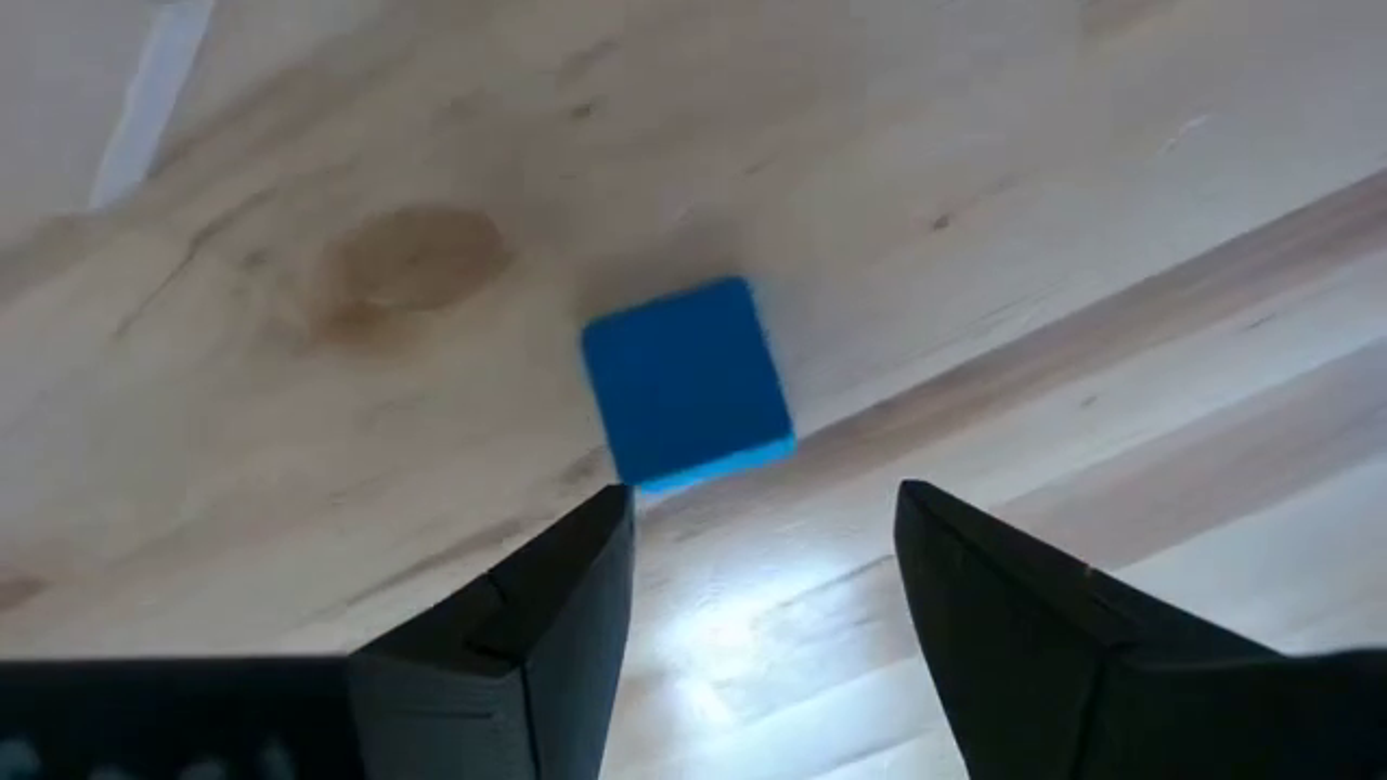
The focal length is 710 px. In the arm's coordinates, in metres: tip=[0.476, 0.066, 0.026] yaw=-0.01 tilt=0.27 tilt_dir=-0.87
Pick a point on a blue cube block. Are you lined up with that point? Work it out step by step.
Blue cube block: at (681, 369)
Going straight down, the gripper lands at: (759, 472)
Offset right in the picture ≈ -0.012 m
Offset up in the picture ≈ 0.015 m
Picture right, in the arm's axes = (cos(yaw), sin(yaw)) = (cos(-0.01), sin(-0.01)) = (1.000, -0.010)
Picture up, in the arm's axes = (-sin(yaw), cos(yaw)) = (0.010, 1.000)
Move = offset right × picture right + offset up × picture up = -0.012 × (1.000, -0.010) + 0.015 × (0.010, 1.000) = (-0.012, 0.015) m
Goal = tip + move = (0.476, 0.066) + (-0.012, 0.015) = (0.464, 0.081) m
Distance to move = √((-0.012)² + 0.015²) = 0.019 m
Lined up (within 0.02 m)? 0.019 < 0.02, so yes
